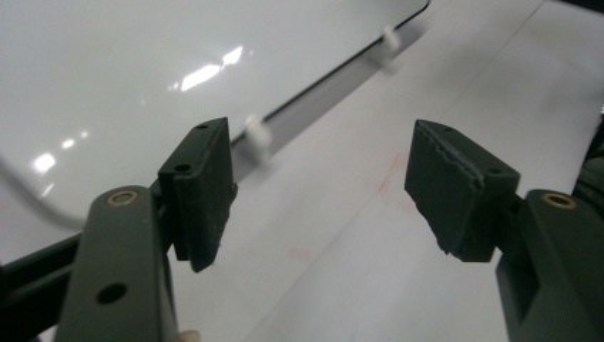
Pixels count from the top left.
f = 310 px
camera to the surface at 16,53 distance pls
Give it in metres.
0.144
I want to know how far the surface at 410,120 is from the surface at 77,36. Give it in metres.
0.239
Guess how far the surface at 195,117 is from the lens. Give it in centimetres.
18.4
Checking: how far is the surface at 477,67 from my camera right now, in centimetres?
32.9
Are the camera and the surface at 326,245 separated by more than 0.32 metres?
no
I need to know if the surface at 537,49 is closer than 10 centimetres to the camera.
no
